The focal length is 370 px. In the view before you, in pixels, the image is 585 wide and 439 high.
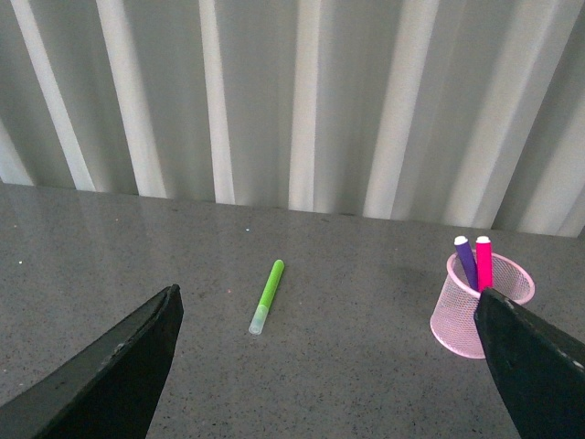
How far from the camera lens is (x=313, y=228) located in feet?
2.149

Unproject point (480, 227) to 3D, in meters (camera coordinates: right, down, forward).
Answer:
(0.358, 0.005, 0.691)

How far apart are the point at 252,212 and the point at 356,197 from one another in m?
0.206

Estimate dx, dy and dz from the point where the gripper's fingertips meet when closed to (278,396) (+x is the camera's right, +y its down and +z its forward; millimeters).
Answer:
(-23, 153, 268)

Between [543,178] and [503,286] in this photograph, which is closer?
[503,286]

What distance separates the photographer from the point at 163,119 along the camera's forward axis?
640 mm

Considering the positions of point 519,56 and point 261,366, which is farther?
point 519,56

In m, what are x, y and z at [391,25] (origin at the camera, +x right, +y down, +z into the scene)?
(0.146, -0.293, 0.531)

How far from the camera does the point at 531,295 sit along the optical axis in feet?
1.224

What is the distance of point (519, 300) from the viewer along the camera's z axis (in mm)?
375

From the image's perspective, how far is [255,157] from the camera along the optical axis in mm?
674

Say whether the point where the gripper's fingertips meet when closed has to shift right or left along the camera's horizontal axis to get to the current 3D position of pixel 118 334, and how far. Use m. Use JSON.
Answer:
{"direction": "left", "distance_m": 0.046}

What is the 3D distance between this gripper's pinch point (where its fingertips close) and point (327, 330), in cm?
36.5

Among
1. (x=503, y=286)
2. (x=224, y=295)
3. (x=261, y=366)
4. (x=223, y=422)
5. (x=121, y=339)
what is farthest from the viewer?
(x=224, y=295)

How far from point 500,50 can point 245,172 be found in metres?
0.451

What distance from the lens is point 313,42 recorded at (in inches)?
20.73

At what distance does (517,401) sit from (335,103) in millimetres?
557

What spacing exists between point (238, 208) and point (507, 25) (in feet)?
1.711

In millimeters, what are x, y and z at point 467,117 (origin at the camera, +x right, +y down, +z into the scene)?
(295, -181, 610)

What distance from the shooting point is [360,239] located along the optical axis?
631mm

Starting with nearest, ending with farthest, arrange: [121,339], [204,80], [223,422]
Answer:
1. [121,339]
2. [223,422]
3. [204,80]

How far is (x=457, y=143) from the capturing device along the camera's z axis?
63.9 cm

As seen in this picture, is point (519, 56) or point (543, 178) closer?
point (519, 56)

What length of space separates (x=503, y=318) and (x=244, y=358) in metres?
0.360

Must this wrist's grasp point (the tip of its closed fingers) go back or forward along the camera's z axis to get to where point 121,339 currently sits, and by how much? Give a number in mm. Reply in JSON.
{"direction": "back", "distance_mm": 27}

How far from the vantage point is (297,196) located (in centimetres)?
69.7

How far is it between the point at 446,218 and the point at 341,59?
36.9 centimetres
